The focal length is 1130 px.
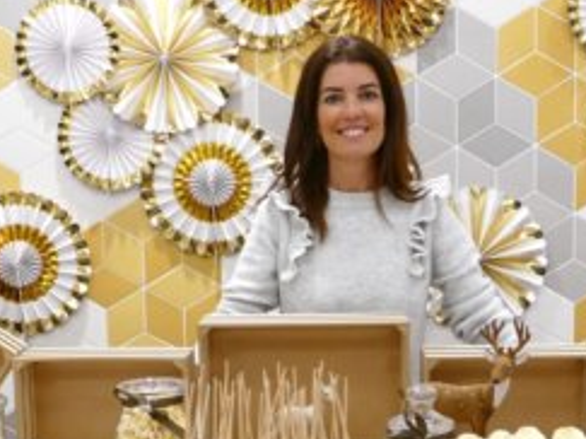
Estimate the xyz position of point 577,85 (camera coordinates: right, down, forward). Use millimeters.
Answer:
(934, -437, 3700)

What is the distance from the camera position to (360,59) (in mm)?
2661

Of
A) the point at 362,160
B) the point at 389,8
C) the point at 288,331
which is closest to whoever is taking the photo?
the point at 288,331

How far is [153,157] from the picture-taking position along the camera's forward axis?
12.2 feet

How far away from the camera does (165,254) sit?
148 inches

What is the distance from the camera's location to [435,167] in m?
3.71

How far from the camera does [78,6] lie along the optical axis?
3658 mm

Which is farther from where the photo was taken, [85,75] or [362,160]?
[85,75]

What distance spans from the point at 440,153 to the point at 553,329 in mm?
707

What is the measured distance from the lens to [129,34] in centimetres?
367

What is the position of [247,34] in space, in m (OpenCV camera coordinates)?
(-0.15, -0.59, 3.68)

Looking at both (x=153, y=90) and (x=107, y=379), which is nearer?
(x=107, y=379)

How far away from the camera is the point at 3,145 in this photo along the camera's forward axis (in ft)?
12.3

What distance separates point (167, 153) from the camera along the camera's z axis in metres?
3.70

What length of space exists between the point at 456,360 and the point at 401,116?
2.64 feet

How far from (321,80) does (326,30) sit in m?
1.01

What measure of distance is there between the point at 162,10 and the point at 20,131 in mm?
609

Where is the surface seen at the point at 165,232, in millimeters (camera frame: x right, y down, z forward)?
(-419, 46, 3728)

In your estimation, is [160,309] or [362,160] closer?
[362,160]

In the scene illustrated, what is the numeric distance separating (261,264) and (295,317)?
708 mm

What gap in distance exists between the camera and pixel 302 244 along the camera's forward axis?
270 centimetres

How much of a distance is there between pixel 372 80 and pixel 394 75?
7cm

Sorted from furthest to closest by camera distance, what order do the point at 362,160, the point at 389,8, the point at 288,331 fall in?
the point at 389,8
the point at 362,160
the point at 288,331
